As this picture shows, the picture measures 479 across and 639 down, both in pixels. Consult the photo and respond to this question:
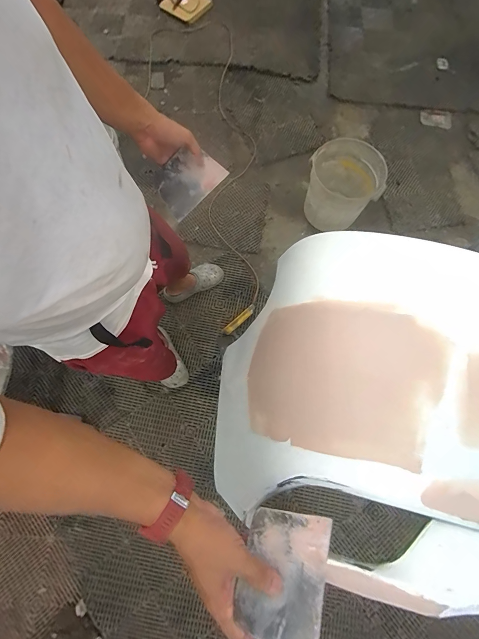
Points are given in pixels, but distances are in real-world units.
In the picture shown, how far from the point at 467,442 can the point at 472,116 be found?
2.17 meters

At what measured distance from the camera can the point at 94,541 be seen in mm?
1208

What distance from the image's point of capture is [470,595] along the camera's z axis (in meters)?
0.34

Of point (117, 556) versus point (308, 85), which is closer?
point (117, 556)

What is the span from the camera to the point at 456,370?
377 millimetres

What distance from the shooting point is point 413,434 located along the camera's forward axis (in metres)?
0.39

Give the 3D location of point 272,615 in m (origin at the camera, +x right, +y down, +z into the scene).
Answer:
(0.037, 0.329, 0.354)

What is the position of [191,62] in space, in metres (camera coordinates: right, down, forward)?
(-0.272, -1.466, 1.812)

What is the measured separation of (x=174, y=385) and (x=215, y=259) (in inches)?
24.85

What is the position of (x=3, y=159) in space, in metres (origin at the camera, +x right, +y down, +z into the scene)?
(-0.169, -0.115, 0.227)

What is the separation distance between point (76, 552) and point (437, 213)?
2.22 meters

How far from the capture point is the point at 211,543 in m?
0.35

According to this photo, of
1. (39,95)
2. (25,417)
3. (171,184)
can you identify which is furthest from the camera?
(171,184)

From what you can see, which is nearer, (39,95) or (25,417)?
(39,95)

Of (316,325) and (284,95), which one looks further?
(284,95)

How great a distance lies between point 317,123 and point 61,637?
2.55m

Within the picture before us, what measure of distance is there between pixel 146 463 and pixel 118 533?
1098 mm

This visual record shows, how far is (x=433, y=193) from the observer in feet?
5.32

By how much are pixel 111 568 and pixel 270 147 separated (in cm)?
205.4

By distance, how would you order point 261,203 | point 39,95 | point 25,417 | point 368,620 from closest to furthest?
1. point 39,95
2. point 25,417
3. point 368,620
4. point 261,203

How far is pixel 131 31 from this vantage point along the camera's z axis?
1817mm

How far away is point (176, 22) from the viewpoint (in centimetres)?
187.2

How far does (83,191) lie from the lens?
0.31 meters
